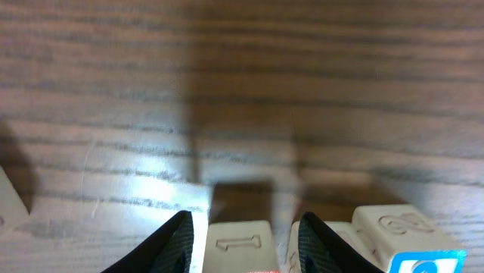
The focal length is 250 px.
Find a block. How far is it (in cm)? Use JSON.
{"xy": [239, 246], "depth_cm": 9.8}
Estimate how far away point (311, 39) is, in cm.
9.4
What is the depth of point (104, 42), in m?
0.09
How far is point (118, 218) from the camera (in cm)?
11.3
